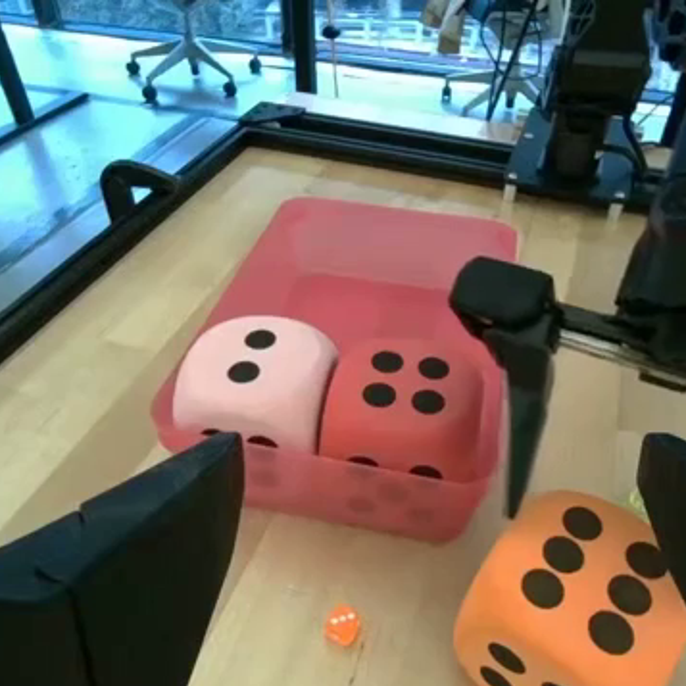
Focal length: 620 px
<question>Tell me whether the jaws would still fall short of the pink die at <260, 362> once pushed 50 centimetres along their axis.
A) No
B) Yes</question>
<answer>A</answer>
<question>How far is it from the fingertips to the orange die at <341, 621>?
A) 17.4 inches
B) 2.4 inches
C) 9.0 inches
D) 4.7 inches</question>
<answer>C</answer>
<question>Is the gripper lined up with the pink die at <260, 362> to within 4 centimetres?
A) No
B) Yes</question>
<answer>A</answer>
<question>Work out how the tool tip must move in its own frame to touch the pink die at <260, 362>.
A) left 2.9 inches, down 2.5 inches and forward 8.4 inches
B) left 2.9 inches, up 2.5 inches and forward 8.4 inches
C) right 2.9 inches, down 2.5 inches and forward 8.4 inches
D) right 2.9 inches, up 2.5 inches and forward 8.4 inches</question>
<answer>A</answer>
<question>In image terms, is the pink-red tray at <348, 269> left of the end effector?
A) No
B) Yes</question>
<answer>B</answer>
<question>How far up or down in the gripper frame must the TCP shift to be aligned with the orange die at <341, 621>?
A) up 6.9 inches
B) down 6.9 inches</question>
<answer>B</answer>
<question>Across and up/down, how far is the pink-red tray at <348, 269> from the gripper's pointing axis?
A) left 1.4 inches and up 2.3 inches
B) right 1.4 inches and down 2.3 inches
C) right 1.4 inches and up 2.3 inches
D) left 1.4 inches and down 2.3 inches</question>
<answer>D</answer>
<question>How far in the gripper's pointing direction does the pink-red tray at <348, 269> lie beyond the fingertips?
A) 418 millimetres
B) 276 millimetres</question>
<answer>A</answer>
